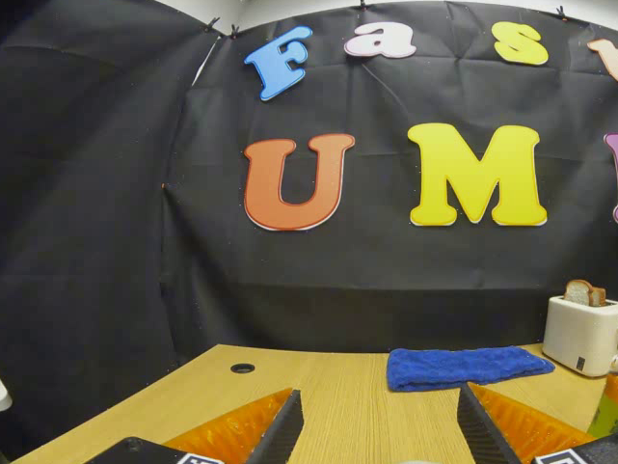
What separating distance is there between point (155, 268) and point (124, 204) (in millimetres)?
226

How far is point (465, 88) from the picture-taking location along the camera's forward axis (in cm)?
69.5

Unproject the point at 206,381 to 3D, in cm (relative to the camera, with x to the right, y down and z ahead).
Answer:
(-21.1, 30.9, 50.5)

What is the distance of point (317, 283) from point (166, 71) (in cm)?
98.2

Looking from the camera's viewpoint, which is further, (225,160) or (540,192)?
(225,160)

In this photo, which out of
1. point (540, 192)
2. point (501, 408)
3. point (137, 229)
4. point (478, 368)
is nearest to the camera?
point (501, 408)

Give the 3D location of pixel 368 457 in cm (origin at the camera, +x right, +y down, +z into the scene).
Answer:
(5.4, 30.0, 26.7)

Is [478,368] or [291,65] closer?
[478,368]

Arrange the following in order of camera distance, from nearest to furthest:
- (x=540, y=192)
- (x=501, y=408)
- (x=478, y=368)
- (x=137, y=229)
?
1. (x=501, y=408)
2. (x=478, y=368)
3. (x=540, y=192)
4. (x=137, y=229)

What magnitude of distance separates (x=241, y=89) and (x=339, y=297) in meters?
0.845

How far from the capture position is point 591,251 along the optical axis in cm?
50.8

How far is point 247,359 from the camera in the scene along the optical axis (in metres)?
0.635

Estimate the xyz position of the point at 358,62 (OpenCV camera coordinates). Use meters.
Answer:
(0.119, -0.612, 0.832)

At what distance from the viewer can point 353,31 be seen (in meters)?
0.859

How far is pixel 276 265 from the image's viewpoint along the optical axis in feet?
2.473

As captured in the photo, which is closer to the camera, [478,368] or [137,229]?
[478,368]

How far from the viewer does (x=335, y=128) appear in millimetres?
808

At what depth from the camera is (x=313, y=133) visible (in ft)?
2.708

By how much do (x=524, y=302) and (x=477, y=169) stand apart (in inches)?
14.91

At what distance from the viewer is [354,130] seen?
787 millimetres

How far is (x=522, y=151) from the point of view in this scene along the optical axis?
2.001ft

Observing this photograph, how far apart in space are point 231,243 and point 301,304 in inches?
10.26

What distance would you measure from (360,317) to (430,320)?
162mm
